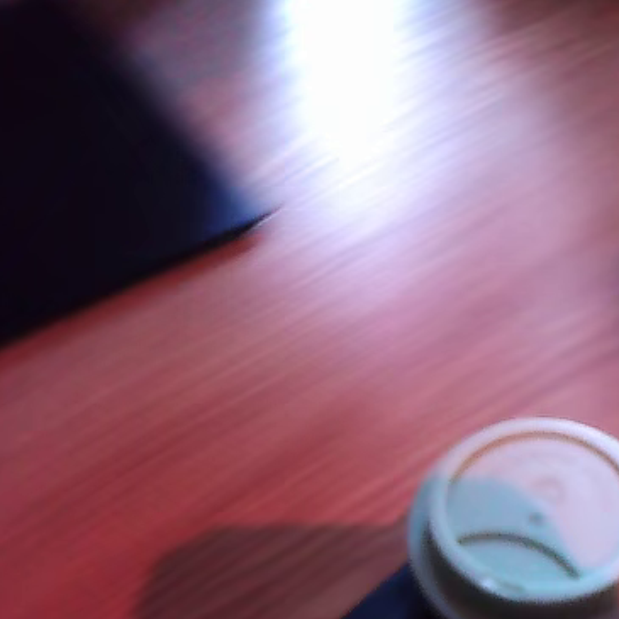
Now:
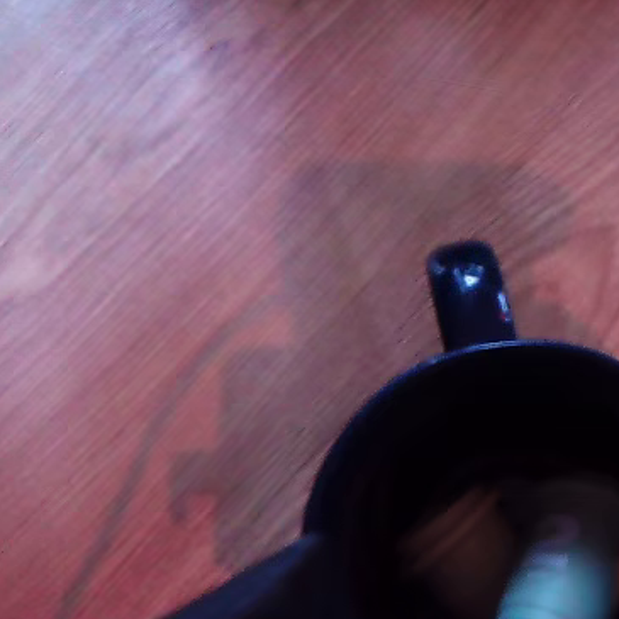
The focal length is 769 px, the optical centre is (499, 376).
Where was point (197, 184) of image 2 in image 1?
[487, 125]
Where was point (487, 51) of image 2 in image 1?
out of view
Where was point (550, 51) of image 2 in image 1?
out of view
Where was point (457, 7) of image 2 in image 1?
out of view
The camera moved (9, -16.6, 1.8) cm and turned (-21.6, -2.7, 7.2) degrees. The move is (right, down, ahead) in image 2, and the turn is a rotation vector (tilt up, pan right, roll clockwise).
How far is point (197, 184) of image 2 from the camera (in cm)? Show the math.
Match in image 1: (487, 125)
Lens distortion: small
Corrected for the turn = (487, 125) rotated by (21.6, 2.7, -7.2) degrees = (465, -258)
Parallax in y = -258 − 184 = -442 px
Pixels from centre = -258 − 376 = -634 px
Depth = (focal length × move down − pixels from centre × move ahead) ÷ parallax = (769 × (-16.6) − (-634) × 1.8) ÷ (-442) = (-12765.4 − (-1141.2)) ÷ (-442) = -11624.2 ÷ (-442) = 26.3 cm
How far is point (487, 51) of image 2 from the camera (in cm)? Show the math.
Match in image 1: out of view, so can't triangulate
Estimated depth ≈ 27.7 cm
